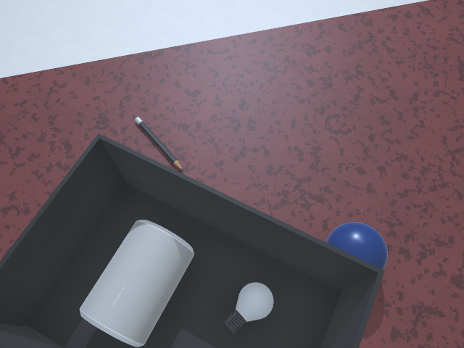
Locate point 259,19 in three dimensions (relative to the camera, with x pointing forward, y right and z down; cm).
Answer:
(181.4, 13.0, -73.8)

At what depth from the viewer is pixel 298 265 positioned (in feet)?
1.402

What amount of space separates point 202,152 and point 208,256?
14.1 centimetres

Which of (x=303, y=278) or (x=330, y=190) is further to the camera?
(x=330, y=190)

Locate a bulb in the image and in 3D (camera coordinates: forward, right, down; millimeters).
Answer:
(251, 305), at (391, 20, 136)

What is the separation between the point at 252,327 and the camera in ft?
1.364

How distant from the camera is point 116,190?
1.523ft

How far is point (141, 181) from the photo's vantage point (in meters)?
0.443

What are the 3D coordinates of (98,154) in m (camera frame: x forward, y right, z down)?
(0.392, -0.138, -0.020)

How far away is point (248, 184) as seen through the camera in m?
0.491

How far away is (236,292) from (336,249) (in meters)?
0.147

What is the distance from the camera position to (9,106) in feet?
1.769

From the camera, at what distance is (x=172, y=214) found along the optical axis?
47.0 centimetres

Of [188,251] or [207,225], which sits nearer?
[188,251]

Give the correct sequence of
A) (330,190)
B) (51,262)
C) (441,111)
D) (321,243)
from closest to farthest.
(321,243), (51,262), (330,190), (441,111)

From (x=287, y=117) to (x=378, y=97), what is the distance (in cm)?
13.8

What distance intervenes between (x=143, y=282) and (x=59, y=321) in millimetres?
130

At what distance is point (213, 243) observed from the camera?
1.493ft
